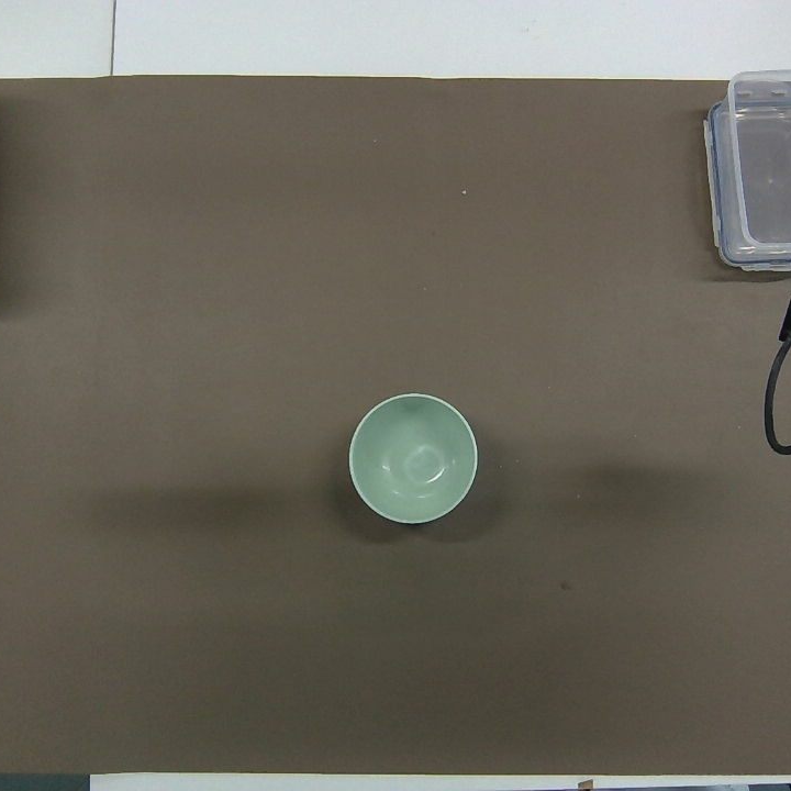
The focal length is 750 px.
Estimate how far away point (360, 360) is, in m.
0.868
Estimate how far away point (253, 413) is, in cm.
85.3
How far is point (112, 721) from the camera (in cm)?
81.3
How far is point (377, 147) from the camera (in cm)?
89.2
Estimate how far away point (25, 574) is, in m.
0.837
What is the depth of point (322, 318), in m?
0.873
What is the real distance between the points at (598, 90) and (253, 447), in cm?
58.4
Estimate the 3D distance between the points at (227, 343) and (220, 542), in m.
0.227
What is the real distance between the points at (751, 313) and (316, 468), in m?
0.532
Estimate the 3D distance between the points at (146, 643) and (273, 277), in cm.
43.3
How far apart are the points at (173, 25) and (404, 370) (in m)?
0.509
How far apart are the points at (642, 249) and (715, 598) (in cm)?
40.4
